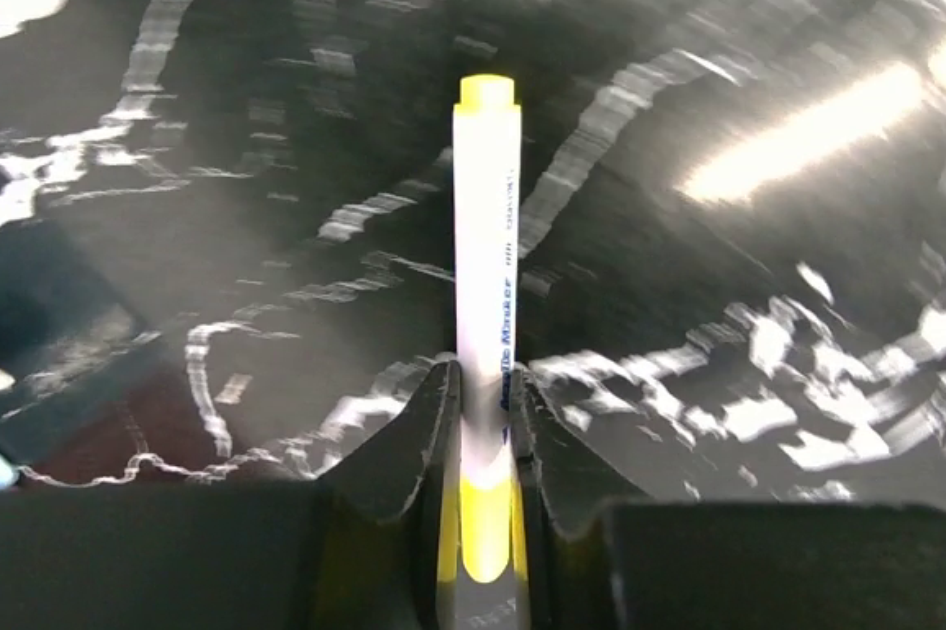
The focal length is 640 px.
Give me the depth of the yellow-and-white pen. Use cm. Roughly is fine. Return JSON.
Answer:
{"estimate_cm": 12}
